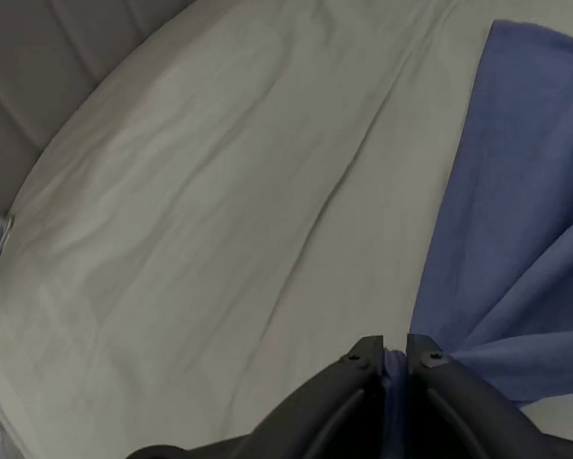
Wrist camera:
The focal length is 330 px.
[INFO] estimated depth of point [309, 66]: 13 inches.
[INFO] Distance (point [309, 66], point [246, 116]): 4 inches.
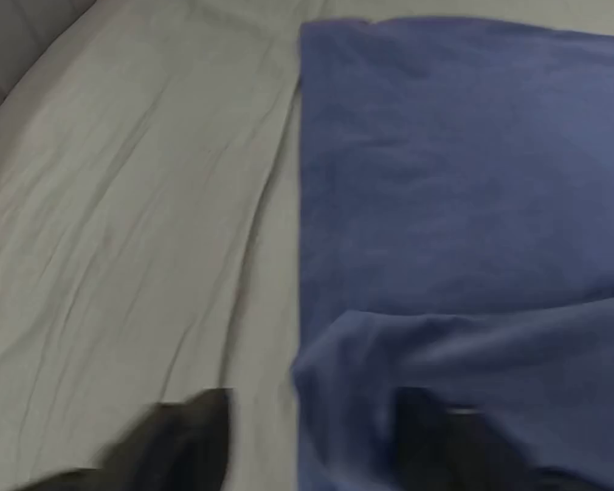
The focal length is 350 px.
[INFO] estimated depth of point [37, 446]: 5 inches.
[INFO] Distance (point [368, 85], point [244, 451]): 9 inches.
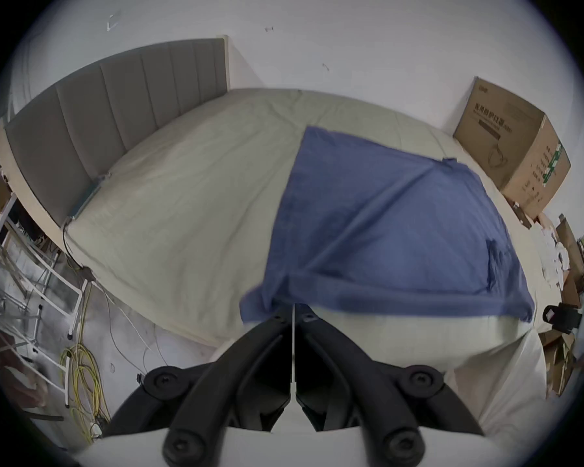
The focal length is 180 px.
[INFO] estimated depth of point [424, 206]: 12 inches.
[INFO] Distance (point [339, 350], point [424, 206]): 14 inches.
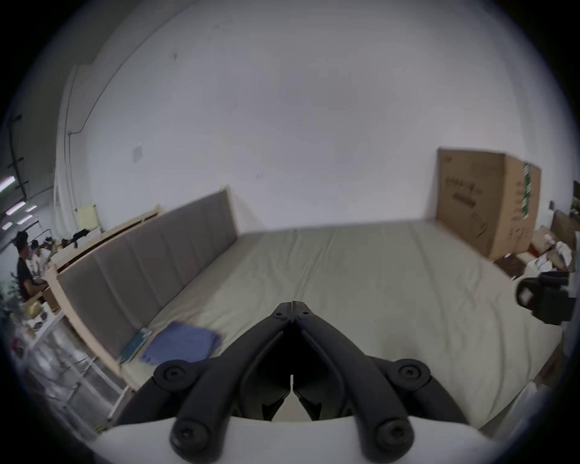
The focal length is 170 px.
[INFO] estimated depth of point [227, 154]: 44 inches.
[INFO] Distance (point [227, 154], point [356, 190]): 37 inches.
